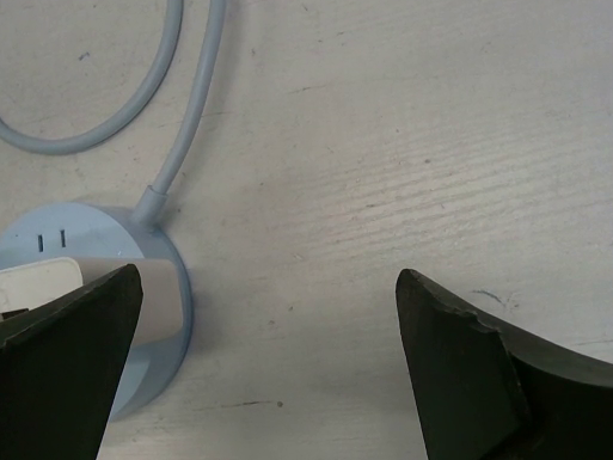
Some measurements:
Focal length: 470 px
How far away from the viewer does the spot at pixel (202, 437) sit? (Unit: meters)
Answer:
0.21 m
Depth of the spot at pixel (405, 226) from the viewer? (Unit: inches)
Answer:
8 in
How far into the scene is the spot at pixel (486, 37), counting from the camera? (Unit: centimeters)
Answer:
19 cm
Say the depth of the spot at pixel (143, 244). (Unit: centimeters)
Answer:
20 cm
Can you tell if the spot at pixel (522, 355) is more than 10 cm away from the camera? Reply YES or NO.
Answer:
NO
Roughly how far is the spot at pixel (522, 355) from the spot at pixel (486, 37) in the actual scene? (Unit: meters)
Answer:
0.15 m
